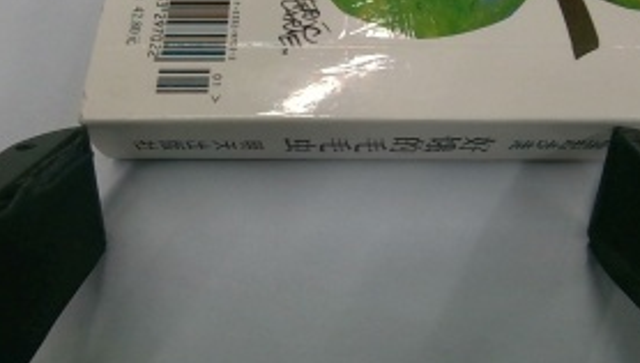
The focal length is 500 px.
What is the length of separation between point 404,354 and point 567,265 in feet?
0.119

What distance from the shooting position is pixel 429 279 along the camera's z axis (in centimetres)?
9.6

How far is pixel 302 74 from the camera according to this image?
0.267 ft

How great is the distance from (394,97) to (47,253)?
5.6cm

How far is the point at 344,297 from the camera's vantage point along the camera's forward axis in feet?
0.313

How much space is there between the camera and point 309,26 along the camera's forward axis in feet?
0.275

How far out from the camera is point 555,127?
8.2cm

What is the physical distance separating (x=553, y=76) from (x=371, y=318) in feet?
0.174

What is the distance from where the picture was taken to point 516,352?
9.2cm

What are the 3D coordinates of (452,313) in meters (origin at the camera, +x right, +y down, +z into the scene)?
(0.024, 0.024, 0.094)

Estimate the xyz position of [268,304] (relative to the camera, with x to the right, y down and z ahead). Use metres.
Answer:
(-0.010, 0.023, 0.095)

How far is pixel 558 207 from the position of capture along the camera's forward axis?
101 millimetres

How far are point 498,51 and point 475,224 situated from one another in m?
0.035

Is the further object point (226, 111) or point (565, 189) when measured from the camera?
point (565, 189)

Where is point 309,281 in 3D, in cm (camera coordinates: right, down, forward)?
(-0.2, 1.9, 9.6)

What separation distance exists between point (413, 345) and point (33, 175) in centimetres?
6.8

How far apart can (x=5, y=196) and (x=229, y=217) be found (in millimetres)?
44

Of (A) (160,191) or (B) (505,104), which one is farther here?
(A) (160,191)

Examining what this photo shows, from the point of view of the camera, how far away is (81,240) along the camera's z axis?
3.02 inches

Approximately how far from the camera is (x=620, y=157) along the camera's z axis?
0.077 metres
